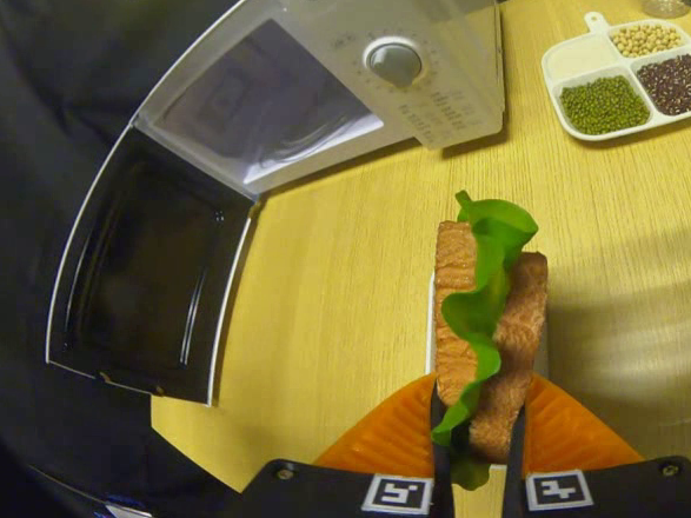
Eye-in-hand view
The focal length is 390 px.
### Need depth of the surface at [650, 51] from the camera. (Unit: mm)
202 millimeters, roughly.

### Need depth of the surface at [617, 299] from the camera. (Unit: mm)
195 millimeters, roughly.

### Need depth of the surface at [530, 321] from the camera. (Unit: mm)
110 millimeters, roughly.

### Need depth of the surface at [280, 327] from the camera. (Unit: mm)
451 millimeters, roughly.

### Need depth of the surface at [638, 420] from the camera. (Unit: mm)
158 millimeters, roughly.

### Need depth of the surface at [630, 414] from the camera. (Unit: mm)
163 millimeters, roughly.

